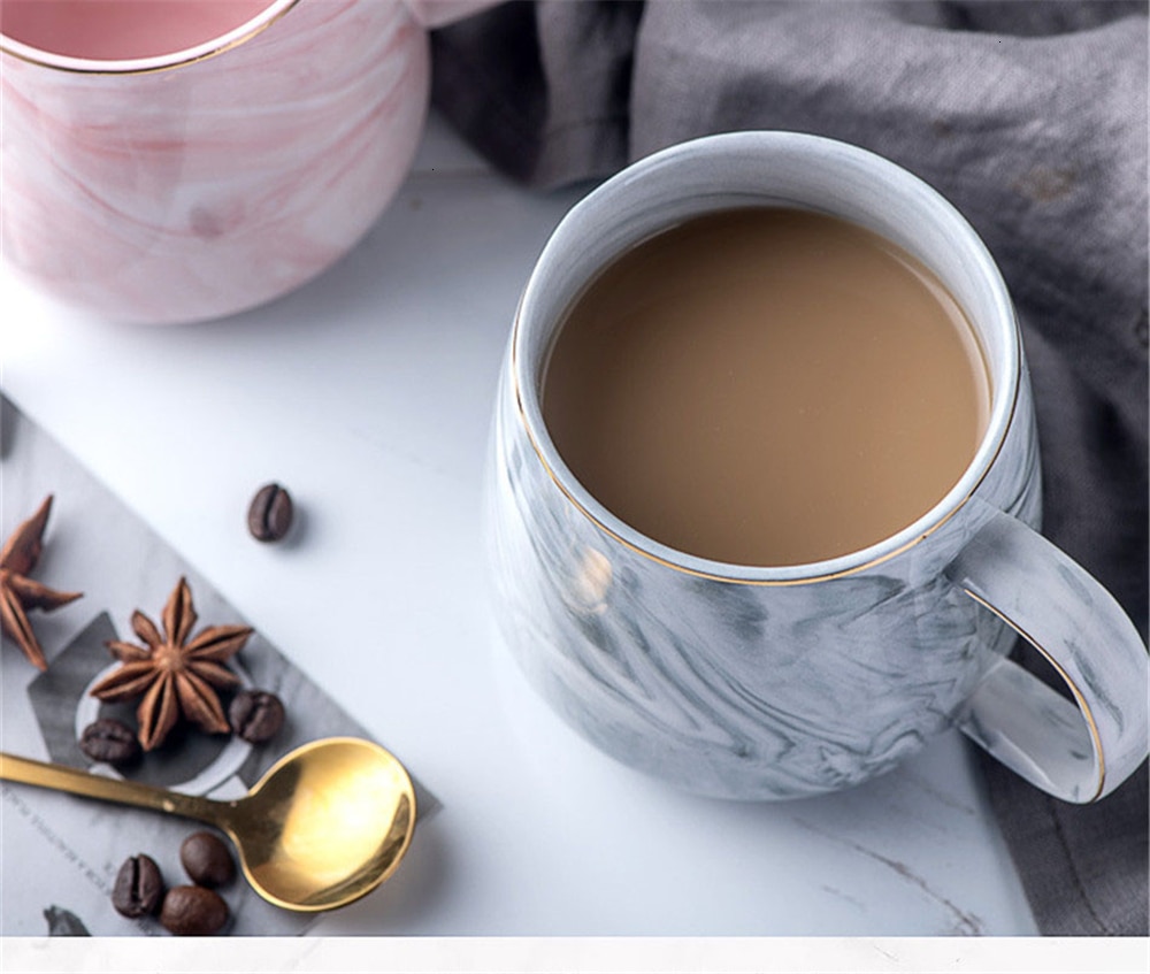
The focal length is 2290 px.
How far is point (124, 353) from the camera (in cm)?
49.0
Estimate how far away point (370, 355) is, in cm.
49.3
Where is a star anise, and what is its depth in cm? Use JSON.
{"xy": [173, 670], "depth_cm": 44.7}
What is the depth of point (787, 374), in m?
0.389
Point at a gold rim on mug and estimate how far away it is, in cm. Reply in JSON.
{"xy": [788, 152], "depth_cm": 38.6}
